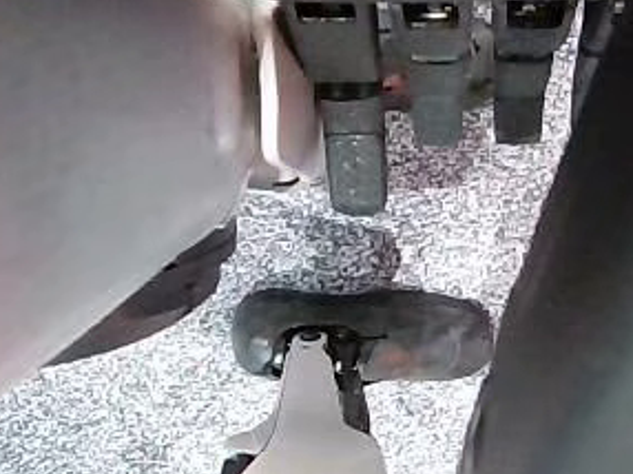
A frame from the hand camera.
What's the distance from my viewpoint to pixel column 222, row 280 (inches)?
About 23 inches.
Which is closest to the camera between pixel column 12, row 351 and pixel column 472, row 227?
Pixel column 12, row 351.
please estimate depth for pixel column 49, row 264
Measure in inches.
About 4 inches.
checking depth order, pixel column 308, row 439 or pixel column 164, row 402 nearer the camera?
Pixel column 308, row 439.
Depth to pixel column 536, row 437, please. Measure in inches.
About 3 inches.
